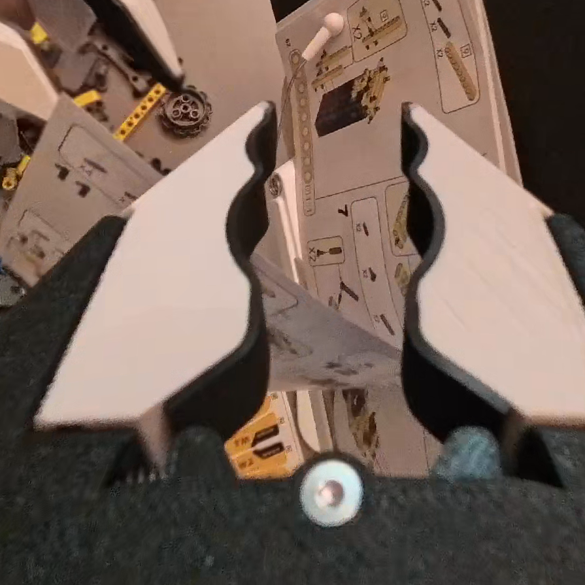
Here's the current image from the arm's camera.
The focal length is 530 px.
[request] Depth to the spot at column 475, row 261, please.
[reply] ~3.3 in
[request] Depth to the spot at column 574, row 358, please.
[reply] ~2.8 in
[request] Depth to the spot at column 16, row 132, please.
[reply] ~14.6 in
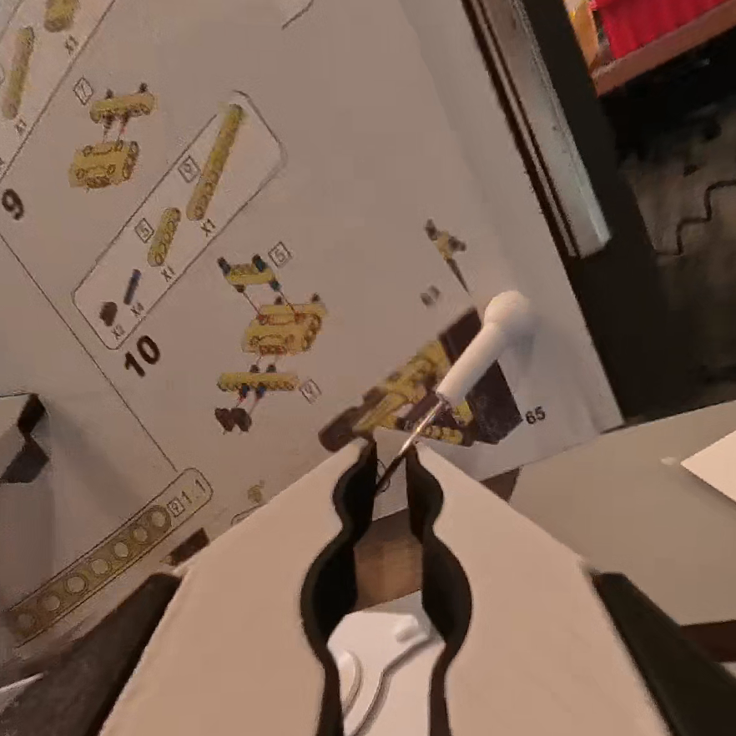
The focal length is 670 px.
[request] Depth to the spot at column 502, row 206, please.
[reply] ~5.5 in
[request] Depth to the spot at column 194, row 264, please.
[reply] ~6.3 in
[request] Depth to the spot at column 718, row 609, please.
[reply] ~9.8 in
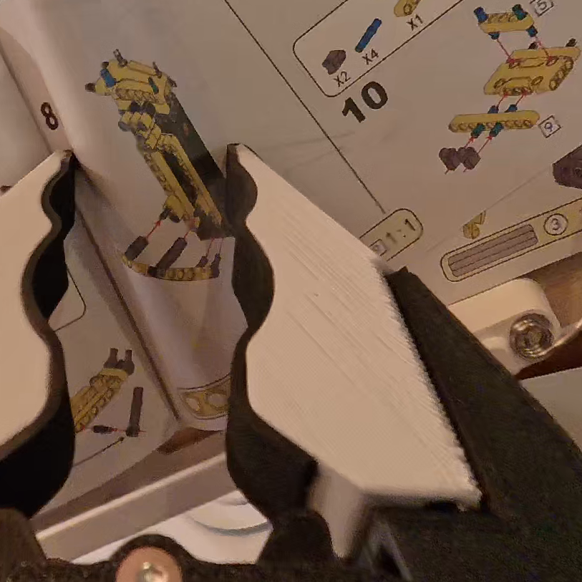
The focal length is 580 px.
[request] Depth to the spot at column 49, row 19, please.
[reply] ~4.7 in
[request] Depth to the spot at column 275, row 531, please.
[reply] ~2.5 in
[request] Depth to the spot at column 116, row 405, please.
[reply] ~6.1 in
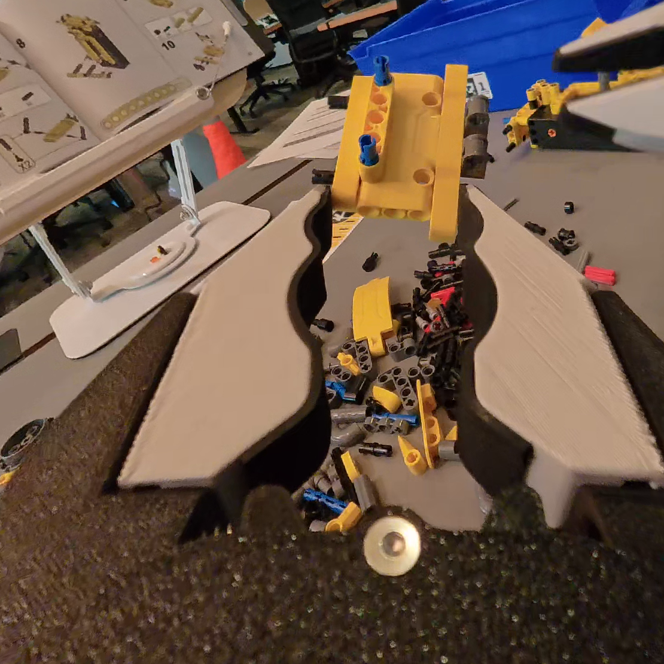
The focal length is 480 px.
[request] Depth to the spot at column 78, row 76, please.
[reply] ~15.2 in
[request] Depth to the spot at column 235, row 163, please.
[reply] ~116.1 in
[request] Depth to the spot at column 127, row 429, please.
[reply] ~3.0 in
